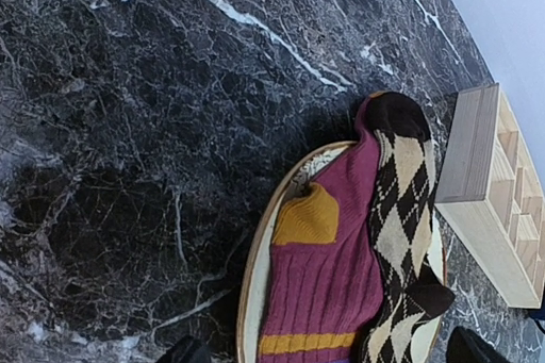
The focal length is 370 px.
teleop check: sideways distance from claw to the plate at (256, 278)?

Looks like 3.3 cm left.

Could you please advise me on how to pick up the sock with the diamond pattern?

Pinch a fold of the soft fabric gently and lift it slowly so that it doesn't drag the other sock along.

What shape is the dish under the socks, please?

The dish appears rounded, with a curved rim.

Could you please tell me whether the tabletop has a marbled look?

Yes, the tabletop is dark with pale, marble-like veins.

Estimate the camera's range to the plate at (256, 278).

It's roughly 16.7 cm from the lens.

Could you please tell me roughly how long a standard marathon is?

A standard marathon is about 42.2 kilometres long, or roughly 26.2 miles.

